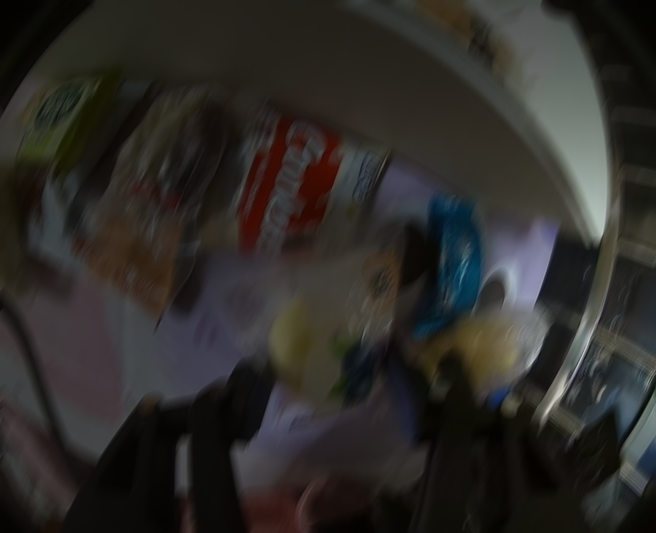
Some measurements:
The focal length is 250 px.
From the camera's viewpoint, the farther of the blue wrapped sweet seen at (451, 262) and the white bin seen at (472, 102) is the blue wrapped sweet.
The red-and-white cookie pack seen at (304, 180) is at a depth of ninety-six millimetres.
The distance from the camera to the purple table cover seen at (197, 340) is one hundred fourteen millimetres.
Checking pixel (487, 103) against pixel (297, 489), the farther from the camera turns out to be pixel (297, 489).
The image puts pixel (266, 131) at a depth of eighty-five millimetres.
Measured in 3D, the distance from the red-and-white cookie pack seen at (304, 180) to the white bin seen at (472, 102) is seventy-two millimetres.
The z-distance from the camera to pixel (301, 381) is eighty-seven millimetres.
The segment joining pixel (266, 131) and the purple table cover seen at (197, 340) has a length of one hundred three millimetres.
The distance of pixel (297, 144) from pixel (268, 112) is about nineteen millimetres.
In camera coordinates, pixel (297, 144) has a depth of ninety millimetres.
